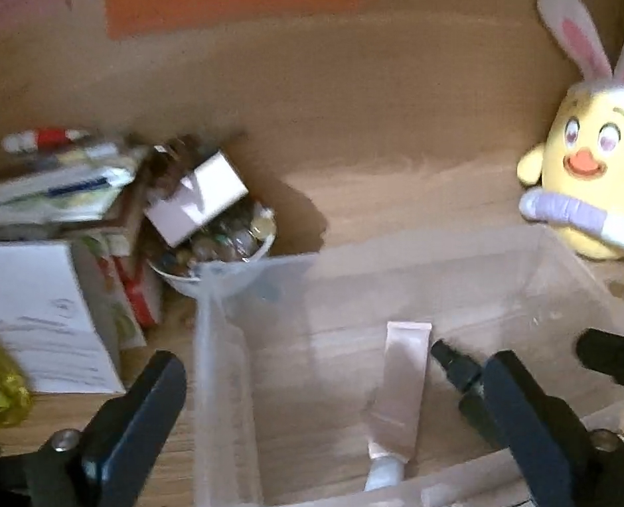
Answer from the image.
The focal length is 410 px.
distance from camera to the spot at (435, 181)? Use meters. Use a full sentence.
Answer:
The spot at (435, 181) sits 0.407 m from the camera.
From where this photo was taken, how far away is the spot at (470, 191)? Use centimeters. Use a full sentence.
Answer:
The camera sees the spot at (470, 191) at a depth of 42.4 cm.
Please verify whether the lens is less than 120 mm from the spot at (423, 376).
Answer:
Nope.
